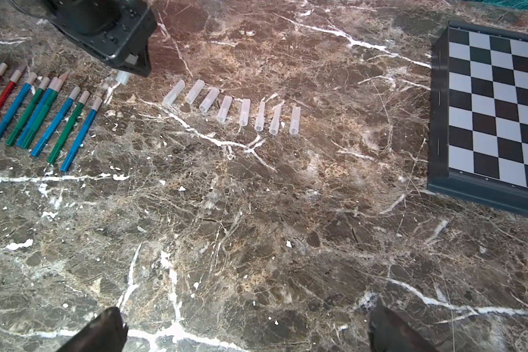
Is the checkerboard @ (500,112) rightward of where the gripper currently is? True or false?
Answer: True
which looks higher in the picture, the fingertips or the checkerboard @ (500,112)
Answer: The checkerboard @ (500,112)
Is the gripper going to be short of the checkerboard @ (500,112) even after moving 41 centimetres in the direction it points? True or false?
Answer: False
